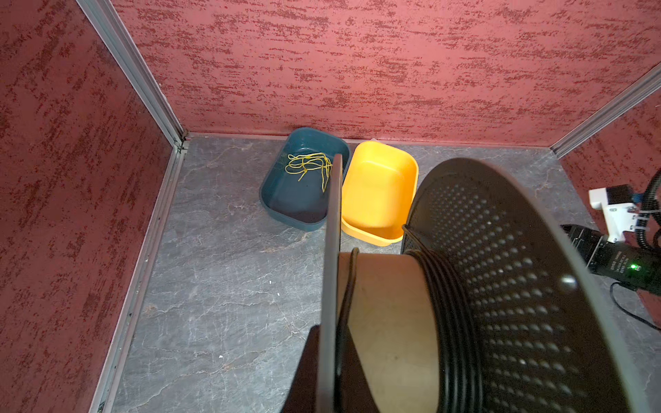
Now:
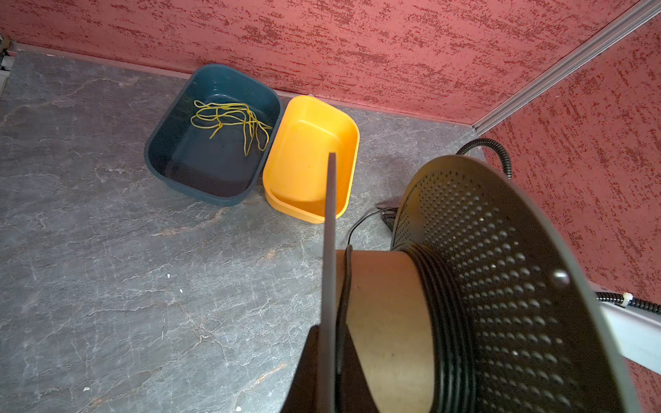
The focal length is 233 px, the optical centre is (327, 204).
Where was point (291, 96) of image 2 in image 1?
[358, 142]
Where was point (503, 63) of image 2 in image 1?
[573, 84]
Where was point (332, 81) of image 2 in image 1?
[392, 126]
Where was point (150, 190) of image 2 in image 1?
[259, 220]
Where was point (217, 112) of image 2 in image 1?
[303, 161]
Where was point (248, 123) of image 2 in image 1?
[325, 167]
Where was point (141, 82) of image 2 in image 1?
[254, 146]
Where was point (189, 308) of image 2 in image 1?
[284, 308]
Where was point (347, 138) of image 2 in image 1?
[407, 172]
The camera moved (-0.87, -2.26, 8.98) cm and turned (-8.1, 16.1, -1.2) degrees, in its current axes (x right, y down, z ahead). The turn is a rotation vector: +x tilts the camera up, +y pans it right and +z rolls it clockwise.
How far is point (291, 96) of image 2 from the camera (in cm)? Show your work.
Same point in image 1: (358, 142)
Lens distortion: small
Corrected for the turn = (358, 142) rotated by (8.1, -16.1, 1.2) degrees = (294, 105)
Disparity in y = 105 - 96 = 9 px, too small to triangulate
Estimated depth ≈ 57.4 cm
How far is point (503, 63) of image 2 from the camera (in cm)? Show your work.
Same point in image 1: (573, 84)
Lens distortion: small, but non-square pixels can throw off triangulation
Estimated depth ≈ 59.5 cm
